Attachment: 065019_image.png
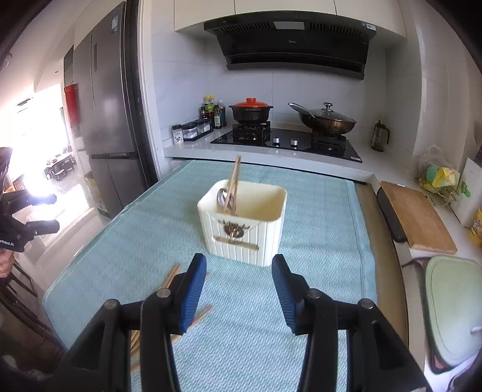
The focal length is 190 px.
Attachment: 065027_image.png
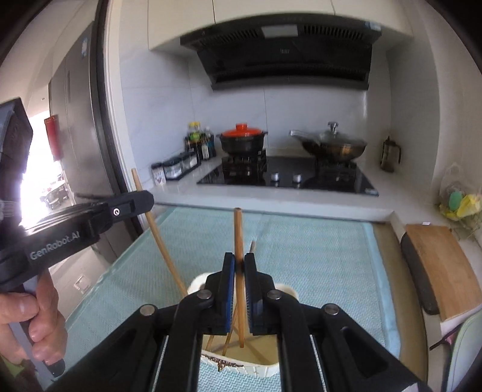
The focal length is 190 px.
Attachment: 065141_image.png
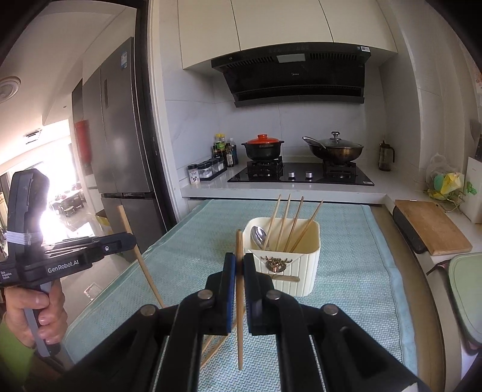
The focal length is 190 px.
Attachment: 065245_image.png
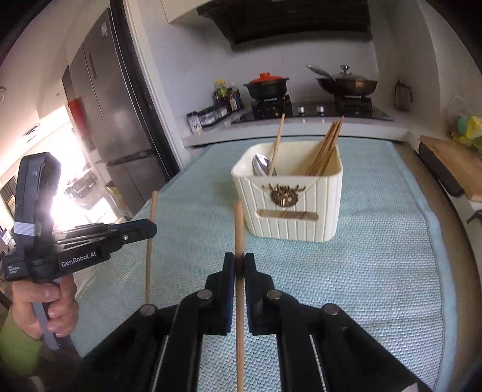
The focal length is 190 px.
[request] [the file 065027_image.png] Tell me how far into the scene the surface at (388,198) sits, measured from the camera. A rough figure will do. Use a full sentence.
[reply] From the look of it, the surface at (388,198) is 530 millimetres from the camera.
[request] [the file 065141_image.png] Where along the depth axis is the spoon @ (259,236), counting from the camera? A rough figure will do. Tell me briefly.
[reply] The spoon @ (259,236) appears at a camera distance of 432 millimetres.
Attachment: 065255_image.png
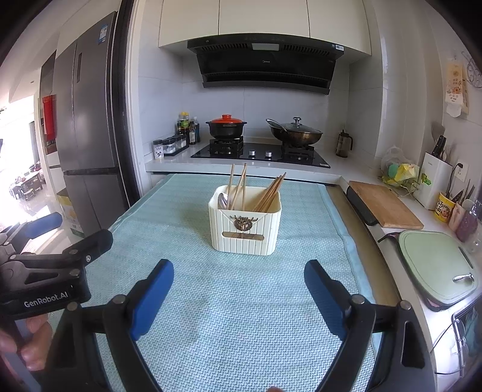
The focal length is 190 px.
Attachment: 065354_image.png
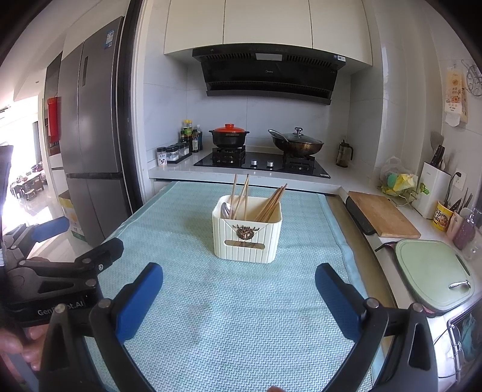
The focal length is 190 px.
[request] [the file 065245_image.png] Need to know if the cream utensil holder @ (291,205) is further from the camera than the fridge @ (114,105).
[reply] No.
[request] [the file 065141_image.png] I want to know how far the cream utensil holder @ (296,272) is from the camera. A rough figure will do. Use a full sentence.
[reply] The cream utensil holder @ (296,272) appears at a camera distance of 324 millimetres.
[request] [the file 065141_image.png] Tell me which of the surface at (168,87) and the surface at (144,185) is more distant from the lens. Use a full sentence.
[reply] Between the surface at (144,185) and the surface at (168,87), the one that lies farther from the camera is the surface at (144,185).
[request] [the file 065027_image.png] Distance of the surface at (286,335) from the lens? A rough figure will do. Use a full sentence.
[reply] Measured from the camera, the surface at (286,335) is 55 millimetres away.
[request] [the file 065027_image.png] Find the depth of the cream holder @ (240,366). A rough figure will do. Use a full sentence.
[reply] The camera sees the cream holder @ (240,366) at a depth of 165 millimetres.
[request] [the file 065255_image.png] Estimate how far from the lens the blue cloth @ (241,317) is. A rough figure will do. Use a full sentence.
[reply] The camera is separated from the blue cloth @ (241,317) by 306 millimetres.
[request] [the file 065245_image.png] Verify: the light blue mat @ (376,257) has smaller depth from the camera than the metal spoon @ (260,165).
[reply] Yes.
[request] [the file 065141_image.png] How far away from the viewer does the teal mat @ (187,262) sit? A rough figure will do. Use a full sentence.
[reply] The teal mat @ (187,262) appears at a camera distance of 510 millimetres.
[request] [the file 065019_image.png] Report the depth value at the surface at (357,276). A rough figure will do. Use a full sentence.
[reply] Seen from the camera, the surface at (357,276) lies at a depth of 328 millimetres.
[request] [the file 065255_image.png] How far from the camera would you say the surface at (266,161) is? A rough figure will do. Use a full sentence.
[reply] The distance from the camera to the surface at (266,161) is 913 millimetres.
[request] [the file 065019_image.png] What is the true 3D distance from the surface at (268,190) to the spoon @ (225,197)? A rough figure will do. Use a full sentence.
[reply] The direct distance between the surface at (268,190) and the spoon @ (225,197) works out to 102 millimetres.
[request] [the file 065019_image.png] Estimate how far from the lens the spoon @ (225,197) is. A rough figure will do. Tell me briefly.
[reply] The spoon @ (225,197) is at a depth of 430 millimetres.
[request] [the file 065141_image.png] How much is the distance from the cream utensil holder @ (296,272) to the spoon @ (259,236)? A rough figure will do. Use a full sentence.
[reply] The vector from the cream utensil holder @ (296,272) to the spoon @ (259,236) has a length of 135 millimetres.
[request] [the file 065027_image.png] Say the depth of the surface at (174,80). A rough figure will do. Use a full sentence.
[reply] Relative to the camera, the surface at (174,80) sits at a depth of 853 millimetres.
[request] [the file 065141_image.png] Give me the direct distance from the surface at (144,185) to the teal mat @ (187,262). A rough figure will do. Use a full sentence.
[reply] The vector from the surface at (144,185) to the teal mat @ (187,262) has a length of 737 millimetres.
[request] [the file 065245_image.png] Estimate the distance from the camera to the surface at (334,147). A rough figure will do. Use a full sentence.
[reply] The distance from the camera to the surface at (334,147) is 268 millimetres.
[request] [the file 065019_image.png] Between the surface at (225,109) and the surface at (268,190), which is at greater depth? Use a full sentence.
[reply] In terms of distance to the camera, between the surface at (225,109) and the surface at (268,190) the larger belongs to the surface at (225,109).
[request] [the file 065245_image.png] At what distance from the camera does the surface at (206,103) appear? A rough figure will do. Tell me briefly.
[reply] The scene depth at the surface at (206,103) is 1023 millimetres.
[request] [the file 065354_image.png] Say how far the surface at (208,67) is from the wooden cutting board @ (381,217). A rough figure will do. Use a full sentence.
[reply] The real-world distance between the surface at (208,67) and the wooden cutting board @ (381,217) is approximately 1269 millimetres.
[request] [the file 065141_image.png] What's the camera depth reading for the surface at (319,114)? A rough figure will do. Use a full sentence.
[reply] The range from the camera to the surface at (319,114) is 1054 millimetres.
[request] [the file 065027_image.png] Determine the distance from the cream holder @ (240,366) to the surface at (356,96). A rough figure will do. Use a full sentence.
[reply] The direct distance between the cream holder @ (240,366) and the surface at (356,96) works out to 1207 millimetres.
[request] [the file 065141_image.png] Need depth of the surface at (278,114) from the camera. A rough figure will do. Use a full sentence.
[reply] The image puts the surface at (278,114) at a depth of 1166 millimetres.
